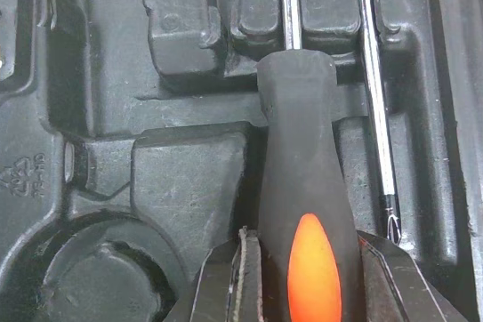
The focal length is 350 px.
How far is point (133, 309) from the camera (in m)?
0.102
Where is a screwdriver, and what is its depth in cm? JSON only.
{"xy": [309, 257], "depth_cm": 8.0}
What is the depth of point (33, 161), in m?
0.110
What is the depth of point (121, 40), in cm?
13.0
